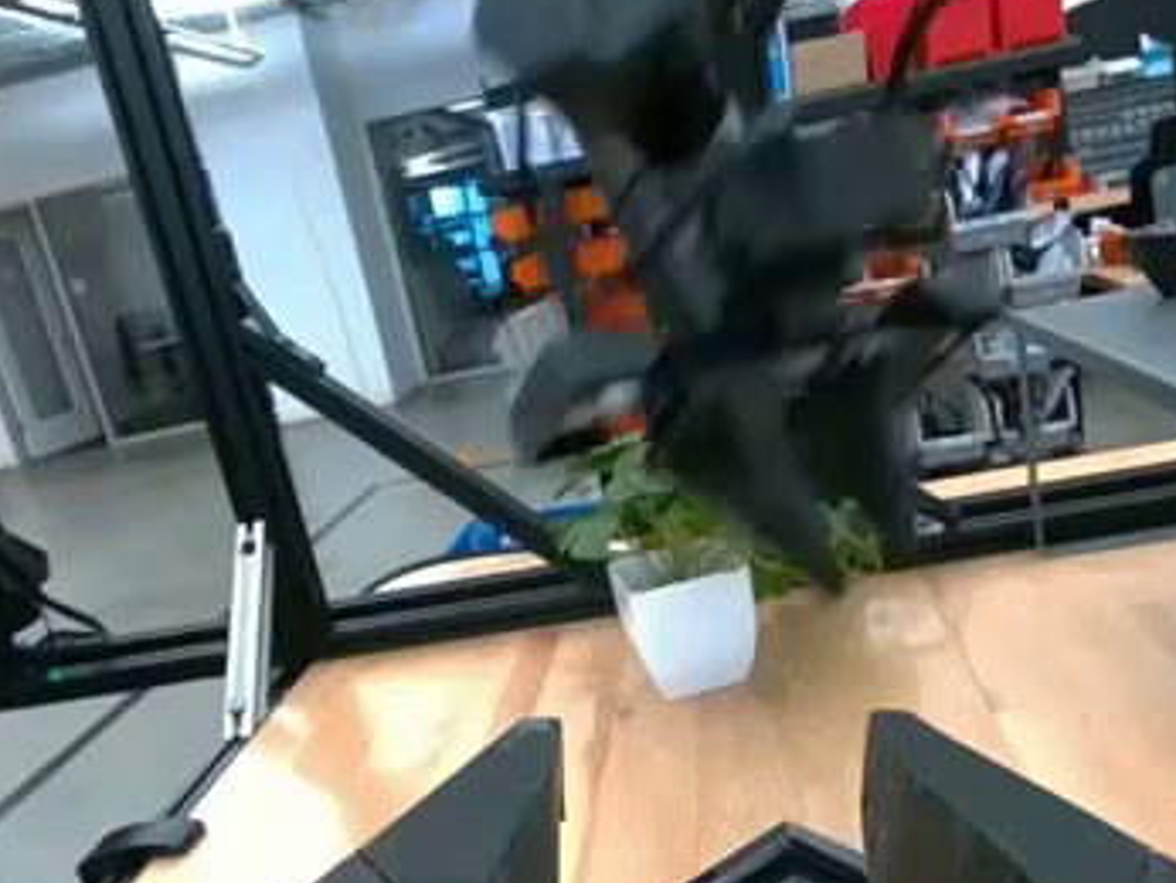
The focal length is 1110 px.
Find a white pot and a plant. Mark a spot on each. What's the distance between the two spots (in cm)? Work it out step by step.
White pot: at (695, 616), depth ≈ 56.3 cm
Plant: at (654, 517), depth ≈ 56.4 cm
Difference across the image ≈ 5.4 cm
Depth difference = 56.4 − 56.3 = 0.1 cm
Straight-line distance = √(difference across the image² + depth difference²) = √(5.4² + 0.1²) = 5.4 cm
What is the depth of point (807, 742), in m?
0.513
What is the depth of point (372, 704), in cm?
66.6
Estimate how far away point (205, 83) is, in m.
4.575
